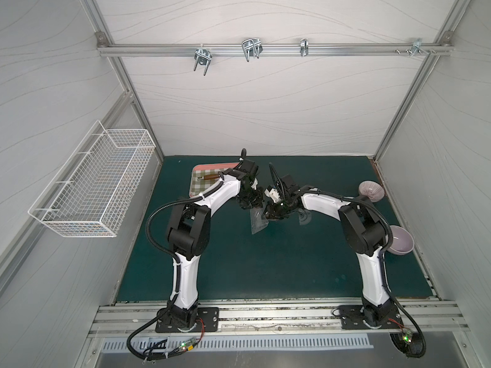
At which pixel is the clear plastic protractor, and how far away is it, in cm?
(305, 216), 101.2 cm
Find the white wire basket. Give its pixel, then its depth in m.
(90, 193), 0.693 m
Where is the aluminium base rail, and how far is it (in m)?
(124, 320), 0.759 m
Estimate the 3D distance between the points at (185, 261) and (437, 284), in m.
0.947
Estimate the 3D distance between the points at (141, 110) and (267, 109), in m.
0.563
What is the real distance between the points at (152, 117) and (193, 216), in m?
0.710
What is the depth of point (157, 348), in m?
0.718
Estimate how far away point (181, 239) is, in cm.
54.2
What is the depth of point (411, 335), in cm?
72.3
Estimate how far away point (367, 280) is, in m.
0.633
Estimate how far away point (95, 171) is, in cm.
72.5
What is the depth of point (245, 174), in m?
0.730
